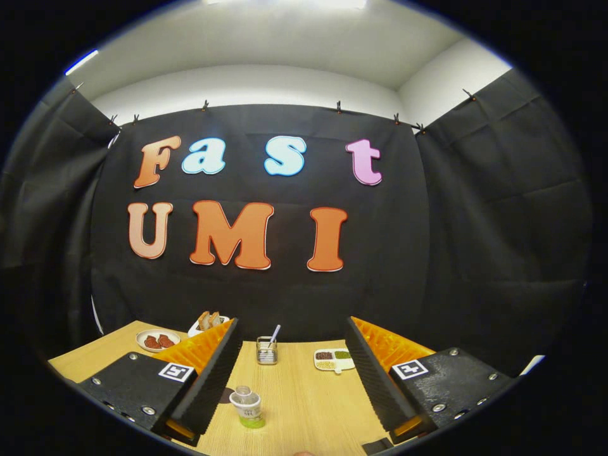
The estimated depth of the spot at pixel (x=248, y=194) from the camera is 84.3 centimeters.
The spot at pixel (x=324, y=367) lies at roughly 54.4 centimeters from the camera.
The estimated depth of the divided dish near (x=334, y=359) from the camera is 59.7 centimeters.
